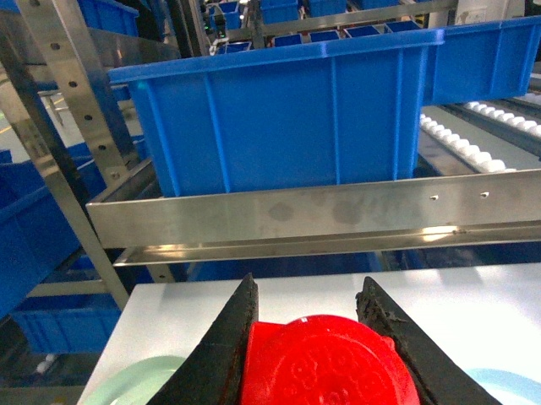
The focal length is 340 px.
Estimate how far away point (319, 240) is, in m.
0.429
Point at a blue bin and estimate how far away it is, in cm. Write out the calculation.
Position in the image: (224, 152)
Edge pixels: (145, 135), (420, 103)
Size in the image = sqrt((420 - 145)**2 + (135 - 103)**2) = 277 px
True size ~ 29.4 cm
Depth = focal length * true size / size in the image = 340 * 29.4 / 277 = 36.1 cm
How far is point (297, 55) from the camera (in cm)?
31.2
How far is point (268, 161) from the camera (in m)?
0.377
